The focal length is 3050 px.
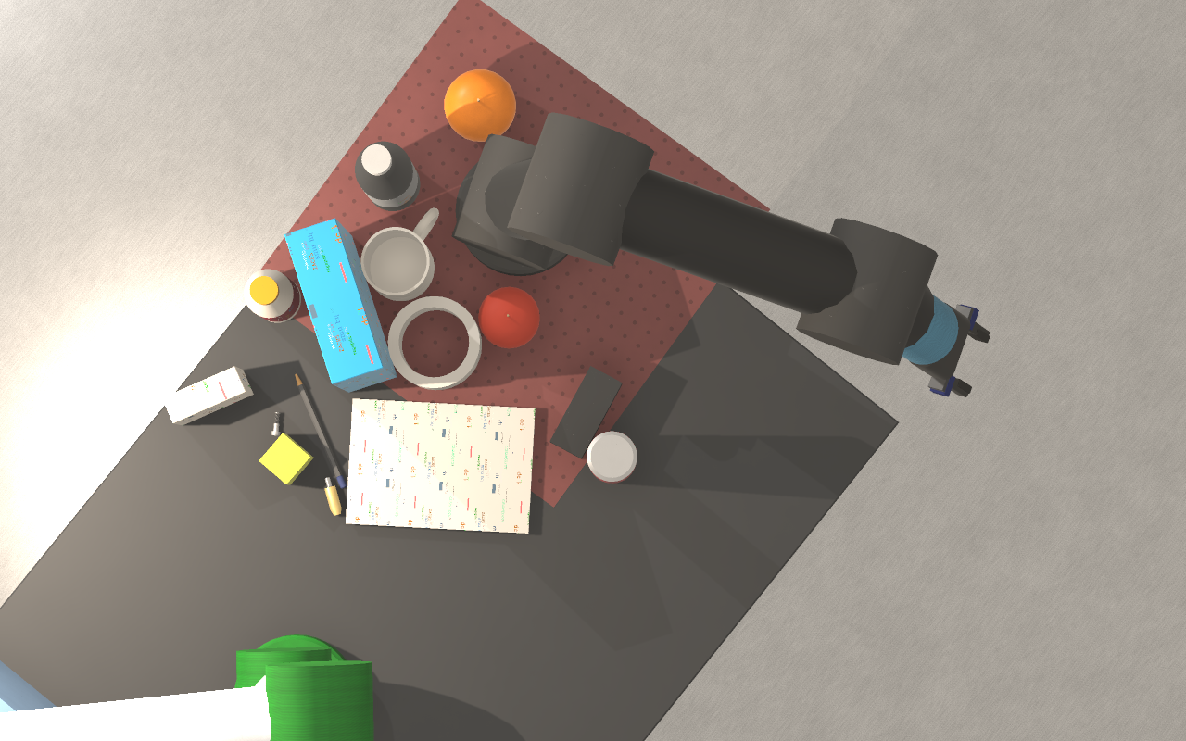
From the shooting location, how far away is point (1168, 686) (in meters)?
4.230

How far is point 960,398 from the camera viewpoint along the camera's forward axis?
4252 mm

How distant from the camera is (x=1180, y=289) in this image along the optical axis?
4.257 metres

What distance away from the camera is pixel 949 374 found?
312.7 cm

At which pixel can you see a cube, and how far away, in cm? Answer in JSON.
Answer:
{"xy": [286, 458], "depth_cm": 329.4}

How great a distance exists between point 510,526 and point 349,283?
352 millimetres

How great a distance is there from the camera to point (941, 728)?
4230 mm

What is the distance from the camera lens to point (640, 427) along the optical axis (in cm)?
333.2

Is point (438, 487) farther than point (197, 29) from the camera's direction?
No

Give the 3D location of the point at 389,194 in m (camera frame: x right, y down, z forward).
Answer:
(-0.214, -0.185, 3.203)

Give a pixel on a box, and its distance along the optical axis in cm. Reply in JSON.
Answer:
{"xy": [208, 395], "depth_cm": 326.5}

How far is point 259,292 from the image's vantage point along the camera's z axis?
3209 mm

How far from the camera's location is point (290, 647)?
324.1cm

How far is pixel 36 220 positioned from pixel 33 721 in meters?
1.489

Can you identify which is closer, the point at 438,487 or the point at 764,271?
the point at 764,271

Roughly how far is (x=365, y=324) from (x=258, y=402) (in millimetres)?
251

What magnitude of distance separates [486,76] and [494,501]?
46.2 centimetres

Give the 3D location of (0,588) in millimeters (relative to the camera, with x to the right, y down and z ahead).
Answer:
(-827, 305, 4251)

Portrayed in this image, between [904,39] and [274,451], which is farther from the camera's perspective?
[904,39]
